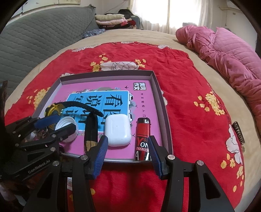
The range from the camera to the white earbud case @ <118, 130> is 15 centimetres.
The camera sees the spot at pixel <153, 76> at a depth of 24 centimetres.
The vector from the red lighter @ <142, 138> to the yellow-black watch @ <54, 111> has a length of 18 centimetres.
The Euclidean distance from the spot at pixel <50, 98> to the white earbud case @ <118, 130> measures 24 centimetres.
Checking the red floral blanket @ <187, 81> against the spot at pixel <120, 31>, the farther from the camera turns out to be the spot at pixel <120, 31>.
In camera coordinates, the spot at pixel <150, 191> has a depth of 12 centimetres.
